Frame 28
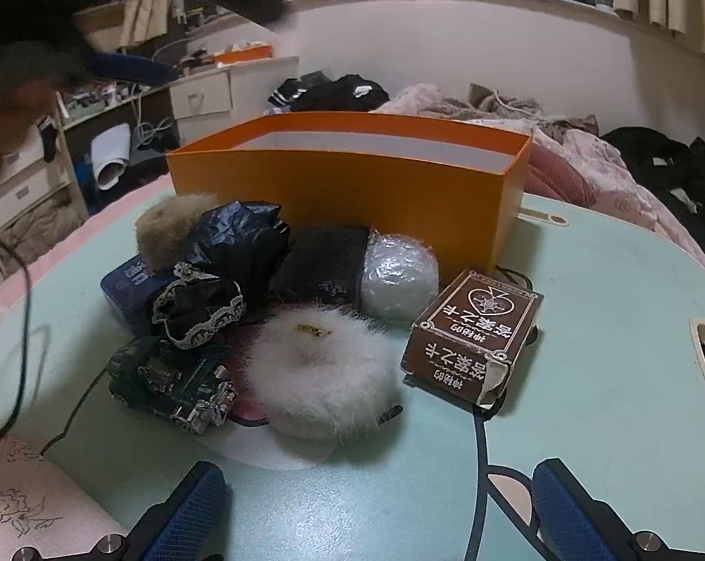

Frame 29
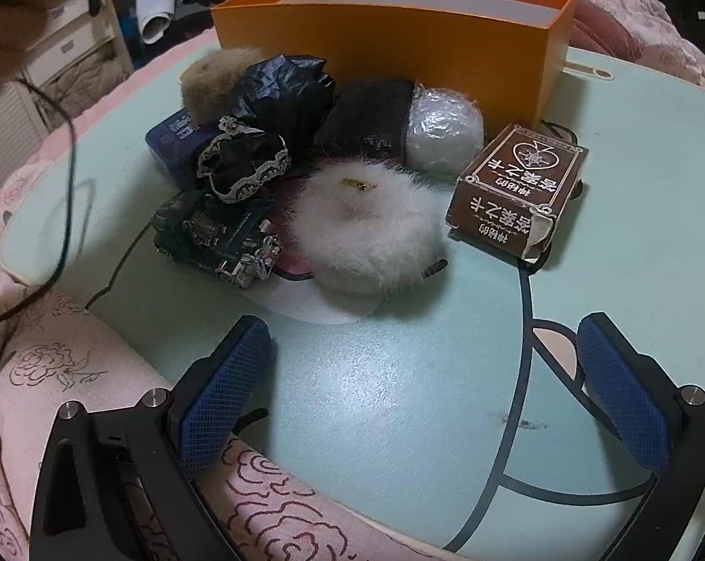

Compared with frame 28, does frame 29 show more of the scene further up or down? down
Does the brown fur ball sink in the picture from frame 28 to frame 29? no
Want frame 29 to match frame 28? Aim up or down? up
